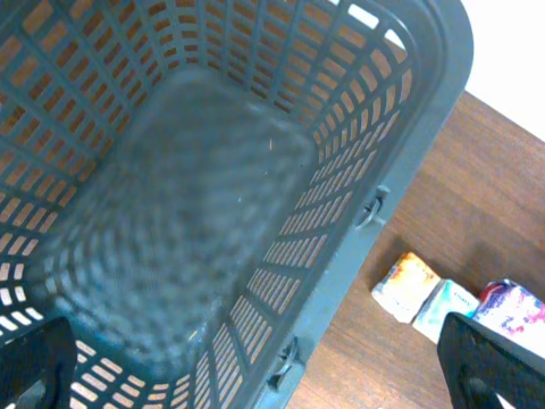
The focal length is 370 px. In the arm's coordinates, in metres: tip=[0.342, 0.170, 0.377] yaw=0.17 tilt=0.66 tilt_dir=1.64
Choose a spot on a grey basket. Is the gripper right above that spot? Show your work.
Grey basket: at (267, 113)
Spot straight below the gripper: (234, 291)
Offset right in the picture: about 0.037 m
Offset up in the picture: about 0.229 m
Picture right, in the arm's axes = (cos(yaw), sin(yaw)) = (cos(0.17), sin(0.17)) = (0.986, 0.169)
Picture up, in the arm's axes = (-sin(yaw), cos(yaw)) = (-0.169, 0.986)
Move = offset right * picture right + offset up * picture up = 0.037 * (0.986, 0.169) + 0.229 * (-0.169, 0.986) = (-0.002, 0.232) m
New position = tip + move = (0.342, 0.170) + (-0.002, 0.232) = (0.340, 0.402) m
Distance to move = sqrt((-0.002)^2 + 0.232^2) = 0.232 m
Lined up (within 0.02 m)? 0.232 >= 0.02, so no
